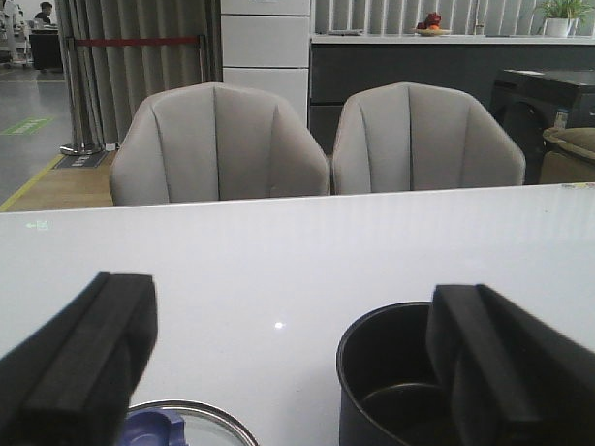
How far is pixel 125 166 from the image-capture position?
3.280 ft

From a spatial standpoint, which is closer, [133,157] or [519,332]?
[519,332]

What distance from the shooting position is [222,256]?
0.69 metres

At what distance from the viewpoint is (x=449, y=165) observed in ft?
3.99

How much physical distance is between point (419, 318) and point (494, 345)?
356 millimetres

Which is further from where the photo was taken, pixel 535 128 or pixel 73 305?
pixel 535 128

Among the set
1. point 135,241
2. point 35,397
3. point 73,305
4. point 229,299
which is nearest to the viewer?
point 35,397

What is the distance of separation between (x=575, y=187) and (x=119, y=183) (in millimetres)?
941

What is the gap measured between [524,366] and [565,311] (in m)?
0.57

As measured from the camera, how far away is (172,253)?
69.4 cm

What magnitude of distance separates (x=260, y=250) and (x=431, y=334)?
1.989ft

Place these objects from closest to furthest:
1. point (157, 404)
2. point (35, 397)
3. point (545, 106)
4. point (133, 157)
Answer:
1. point (35, 397)
2. point (157, 404)
3. point (133, 157)
4. point (545, 106)

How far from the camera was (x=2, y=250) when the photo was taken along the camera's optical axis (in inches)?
27.10

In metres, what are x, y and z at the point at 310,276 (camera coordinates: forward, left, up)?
(0.642, -0.018, -0.072)

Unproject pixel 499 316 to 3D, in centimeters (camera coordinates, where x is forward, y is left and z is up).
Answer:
(9.4, -3.9, -1.8)

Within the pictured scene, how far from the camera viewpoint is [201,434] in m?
0.40

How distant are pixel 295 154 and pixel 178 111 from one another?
0.946ft

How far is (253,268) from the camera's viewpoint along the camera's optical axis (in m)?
0.66

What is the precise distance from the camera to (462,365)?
9.2 cm

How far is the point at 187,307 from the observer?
572mm

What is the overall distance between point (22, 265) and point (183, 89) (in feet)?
2.00

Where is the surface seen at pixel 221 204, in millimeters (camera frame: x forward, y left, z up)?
(869, 140, 35)

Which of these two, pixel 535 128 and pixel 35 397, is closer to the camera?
pixel 35 397
